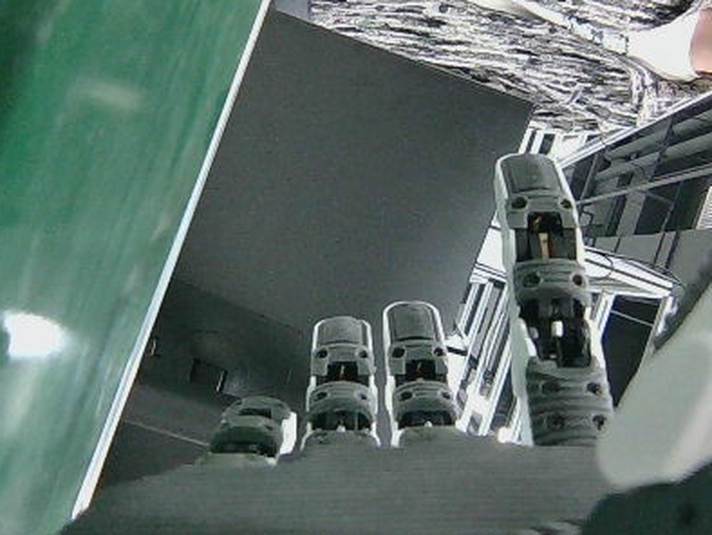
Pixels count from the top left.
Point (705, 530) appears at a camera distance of 0.07 m.
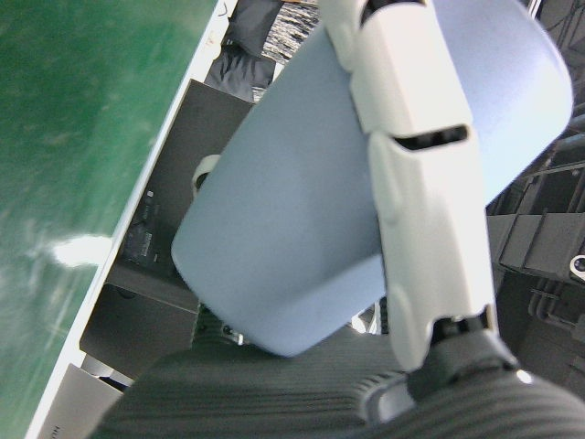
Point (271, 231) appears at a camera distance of 0.10 m.
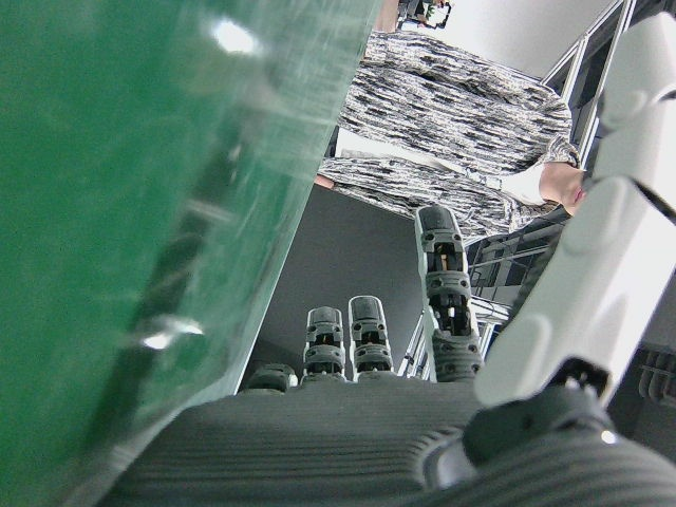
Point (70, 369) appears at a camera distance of 0.08 m.
